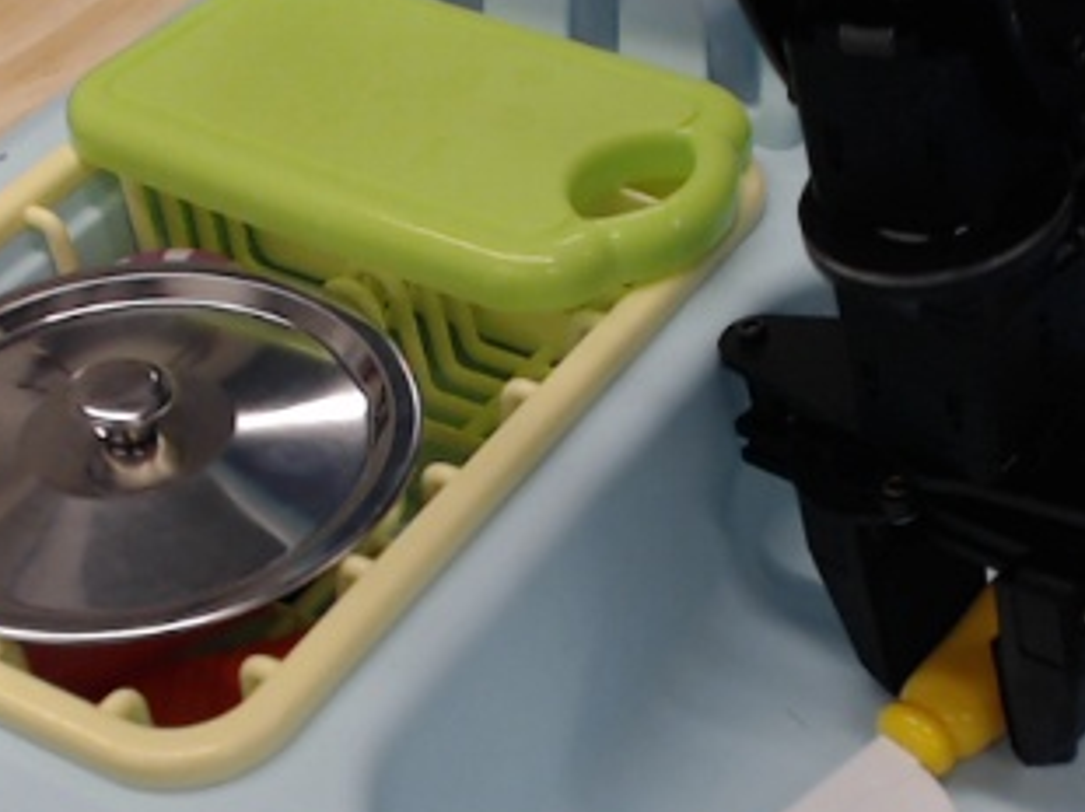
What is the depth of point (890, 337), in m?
0.326
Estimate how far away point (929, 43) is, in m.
0.281
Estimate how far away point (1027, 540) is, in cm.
34.8
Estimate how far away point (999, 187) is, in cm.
30.0
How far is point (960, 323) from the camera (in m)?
0.311
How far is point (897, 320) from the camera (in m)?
0.322
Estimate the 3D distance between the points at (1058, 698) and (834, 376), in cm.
6.6
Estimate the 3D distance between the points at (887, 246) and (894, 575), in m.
0.086
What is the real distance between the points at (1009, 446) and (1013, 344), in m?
0.018
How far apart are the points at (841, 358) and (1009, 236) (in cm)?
6.4
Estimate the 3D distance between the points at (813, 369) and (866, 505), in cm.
2.5
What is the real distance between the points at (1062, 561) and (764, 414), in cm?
6.8
